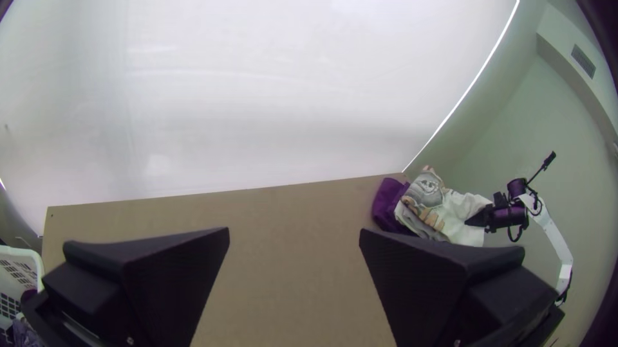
I want to know how far the spot at column 126, row 196 is from the spot at column 412, row 209. (in m) Reply in plain English.
Answer:
The spot at column 126, row 196 and the spot at column 412, row 209 are 0.831 m apart.
I want to know how far the spot at column 357, row 66 is from the spot at column 337, row 203. (in m) Reply in plain English.
Answer:
The spot at column 357, row 66 and the spot at column 337, row 203 are 0.380 m apart.
I want to know how far the spot at column 379, row 13 is from the spot at column 468, row 79. (in m) Reply in plain English.
Answer:
The spot at column 379, row 13 and the spot at column 468, row 79 are 0.667 m apart.
How far does the spot at column 126, row 196 lie from the point of view of this shot in m? Reply in plain English.
Answer:
Relative to the camera, the spot at column 126, row 196 sits at a depth of 0.538 m.
Say which is more distant from the camera: the spot at column 468, row 79 or the spot at column 412, row 209. Reply in plain English.
Answer:
Of the spot at column 468, row 79 and the spot at column 412, row 209, the one sitting further away is the spot at column 468, row 79.
Could you estimate how far the spot at column 379, row 13 is from the camera in m? Reply in plain English.
Answer:
The spot at column 379, row 13 is at a depth of 0.396 m.
